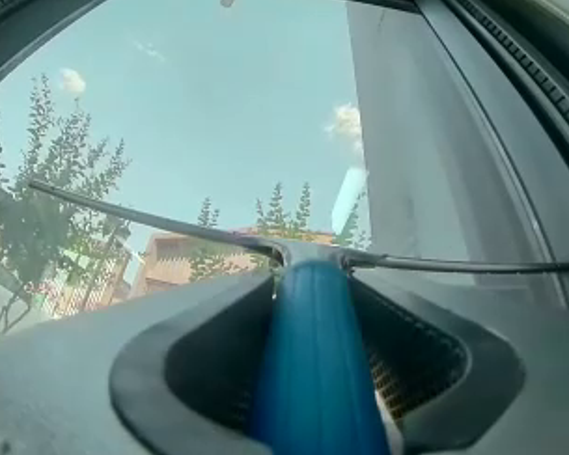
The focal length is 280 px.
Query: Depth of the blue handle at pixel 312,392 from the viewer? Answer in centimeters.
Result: 6.7
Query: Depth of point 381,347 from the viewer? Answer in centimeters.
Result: 9.0
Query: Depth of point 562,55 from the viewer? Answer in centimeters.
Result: 17.0
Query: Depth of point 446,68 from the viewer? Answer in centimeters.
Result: 34.4
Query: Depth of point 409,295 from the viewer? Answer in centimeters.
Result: 8.0
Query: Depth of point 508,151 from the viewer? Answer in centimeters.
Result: 22.7
